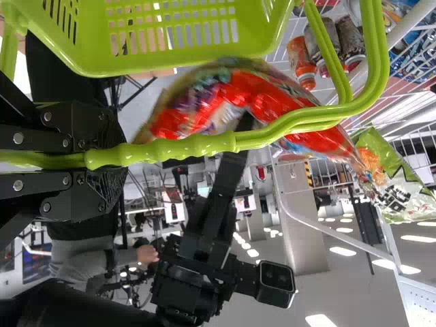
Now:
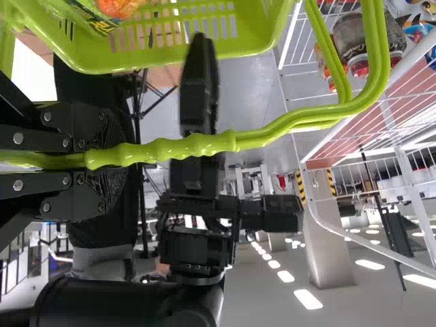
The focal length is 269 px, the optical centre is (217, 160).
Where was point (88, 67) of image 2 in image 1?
moved
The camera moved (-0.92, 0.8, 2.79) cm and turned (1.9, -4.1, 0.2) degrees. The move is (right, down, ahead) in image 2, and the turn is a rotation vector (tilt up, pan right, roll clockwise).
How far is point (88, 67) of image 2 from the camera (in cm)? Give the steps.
Same point in image 1: it moved, so can't triangulate
Depth ≈ 32.3 cm
